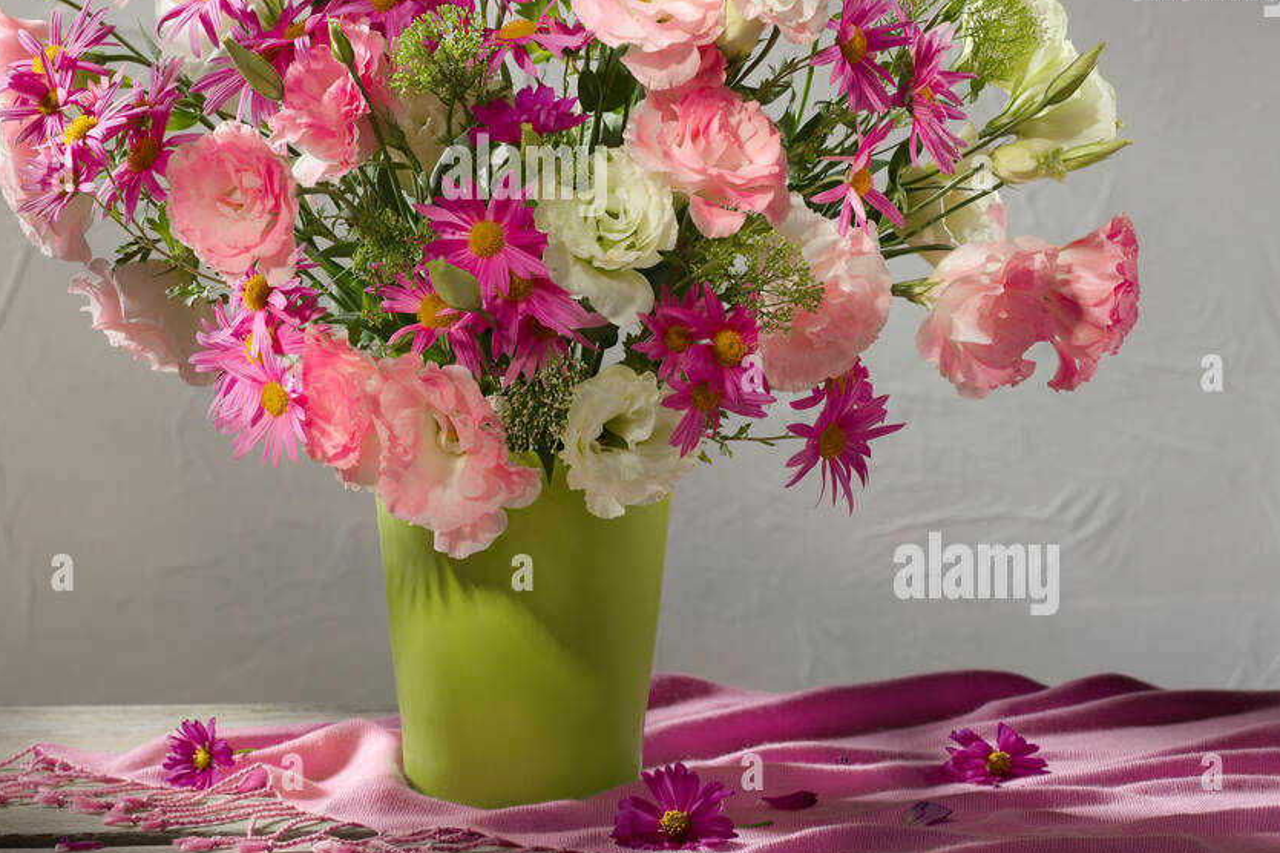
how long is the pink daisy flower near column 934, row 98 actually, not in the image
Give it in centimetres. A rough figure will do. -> Looks like 6 cm.
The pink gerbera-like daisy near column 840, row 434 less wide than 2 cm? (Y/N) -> N.
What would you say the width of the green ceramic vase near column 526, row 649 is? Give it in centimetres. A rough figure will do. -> Probably around 12 cm.
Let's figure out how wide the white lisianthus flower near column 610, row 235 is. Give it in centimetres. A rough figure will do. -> Somewhere near 6 cm.
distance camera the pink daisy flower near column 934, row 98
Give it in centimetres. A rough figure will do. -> That's 112 cm.
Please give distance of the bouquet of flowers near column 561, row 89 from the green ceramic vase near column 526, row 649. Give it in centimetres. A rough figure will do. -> Straight line: 23 cm.
